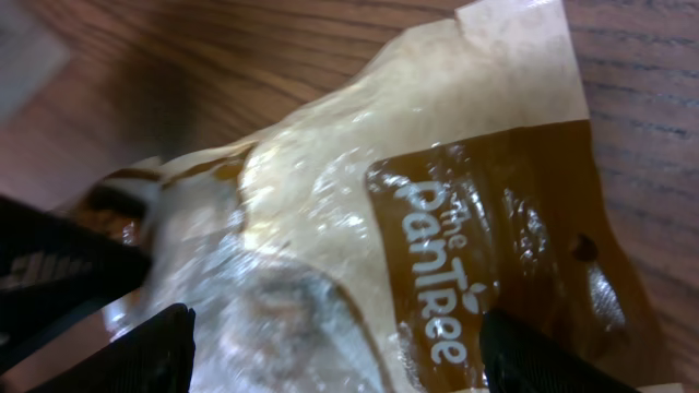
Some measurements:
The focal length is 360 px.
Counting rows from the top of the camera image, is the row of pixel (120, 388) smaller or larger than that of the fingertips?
larger
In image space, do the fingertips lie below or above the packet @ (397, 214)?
below
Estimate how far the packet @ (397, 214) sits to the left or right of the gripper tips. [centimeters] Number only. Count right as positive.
+1.6
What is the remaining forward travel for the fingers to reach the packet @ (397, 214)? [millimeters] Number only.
25
